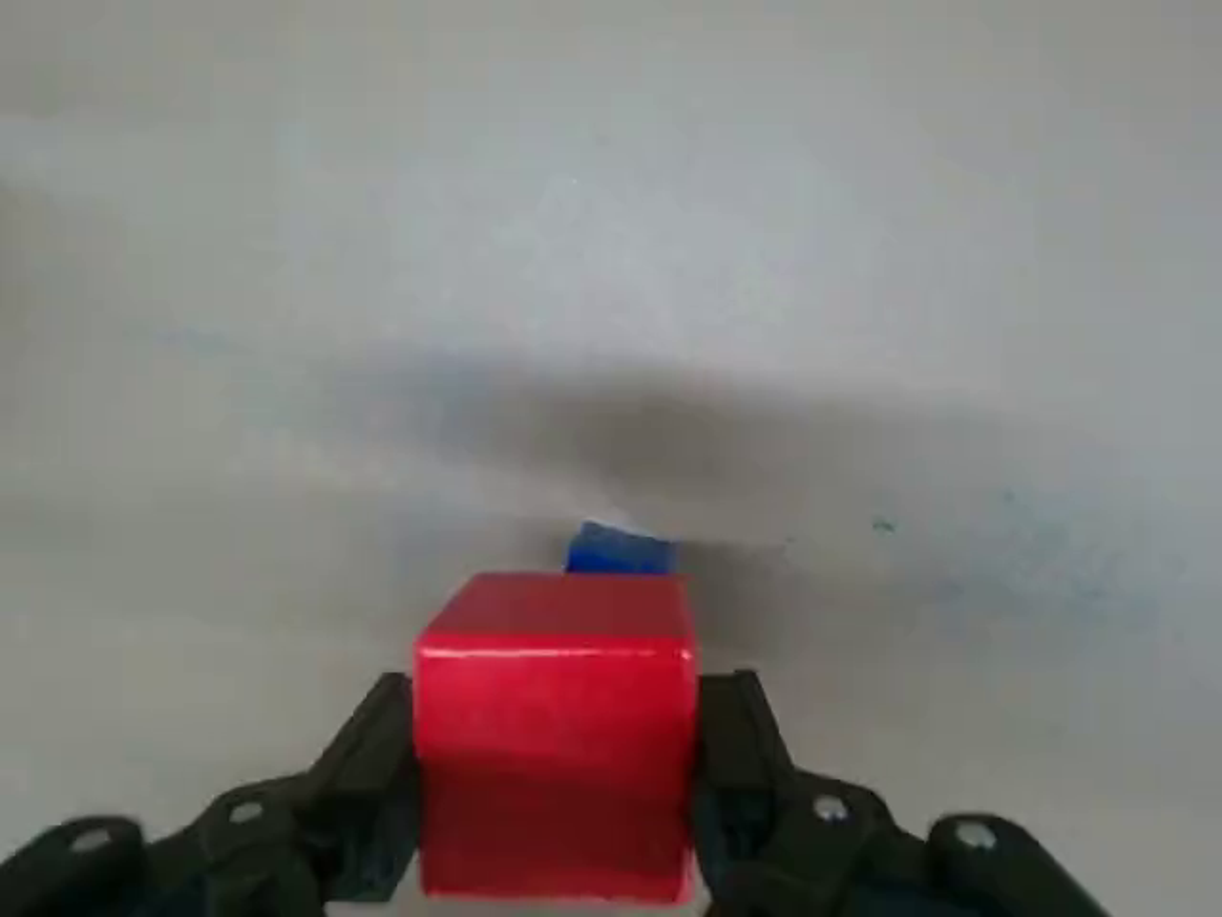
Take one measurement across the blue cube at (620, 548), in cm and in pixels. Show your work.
Physical size ≈ 3.4 cm
Edges: (569, 548), (673, 548)
Apparent size = 673 - 569 = 104 px
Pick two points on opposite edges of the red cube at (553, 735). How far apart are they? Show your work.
Physical size ≈ 4.5 cm
Edges: (414, 733), (693, 739)
Apparent size = √((693 - 414)² + (739 - 733)²) = 279 px
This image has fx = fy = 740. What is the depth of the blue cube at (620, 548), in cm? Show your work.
Depth = focal length · physical size / apparent size = 740 · 3.4 / 104 = 24.2 cm
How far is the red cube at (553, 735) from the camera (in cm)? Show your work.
Depth = focal length · physical size / apparent size = 740 · 4.5 / 279 = 11.9 cm
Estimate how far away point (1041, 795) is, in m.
0.25
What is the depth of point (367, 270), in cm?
23.7
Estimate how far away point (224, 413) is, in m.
0.25
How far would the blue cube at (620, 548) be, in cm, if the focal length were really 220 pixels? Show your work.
Depth = focal length · physical size / apparent size = 220 · 3.4 / 104 = 7.2 cm
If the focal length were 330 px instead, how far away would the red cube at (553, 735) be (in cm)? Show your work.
Depth = focal length · physical size / apparent size = 330 · 4.5 / 279 = 5.3 cm
